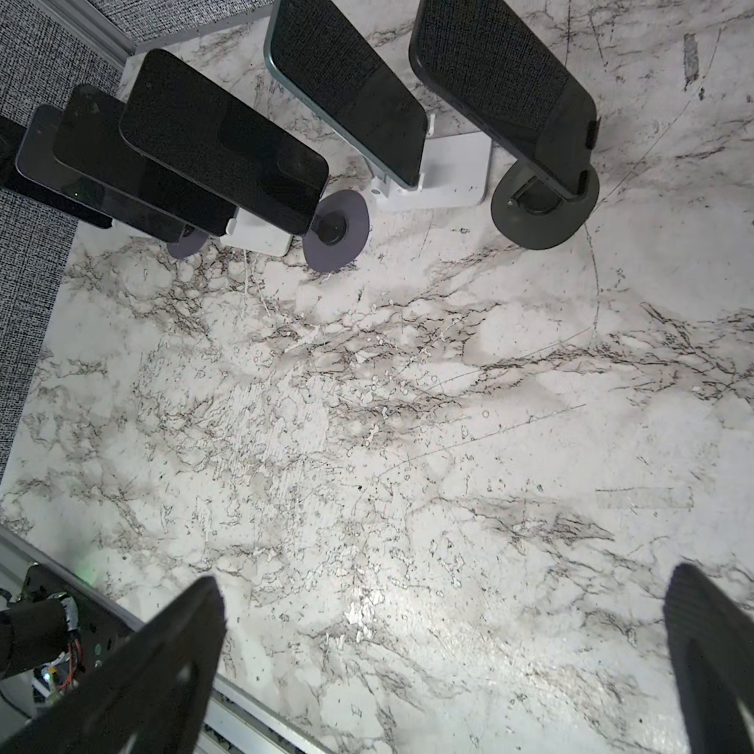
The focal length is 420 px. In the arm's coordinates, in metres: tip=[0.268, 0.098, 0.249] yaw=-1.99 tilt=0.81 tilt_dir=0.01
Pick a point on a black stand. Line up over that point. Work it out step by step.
Black stand: at (539, 218)
Going straight down, the gripper lands at: (544, 516)
Error right in the picture ≈ 0.012 m
Error up in the picture ≈ 0.219 m
Picture right, in the arm's axes = (cos(yaw), sin(yaw)) = (cos(-1.99), sin(-1.99)) = (-0.407, -0.913)
Picture up, in the arm's axes = (-sin(yaw), cos(yaw)) = (0.913, -0.407)
Move = error right × picture right + error up × picture up = 0.012 × (-0.407, -0.913) + 0.219 × (0.913, -0.407) = (0.195, -0.100) m
Goal = tip + move = (0.268, 0.098) + (0.195, -0.100) = (0.463, -0.002) m
Length of the move = √(0.195² + (-0.100)²) = 0.219 m
Lined up before moving (within 0.02 m)? 0.219 ≥ 0.02, so no
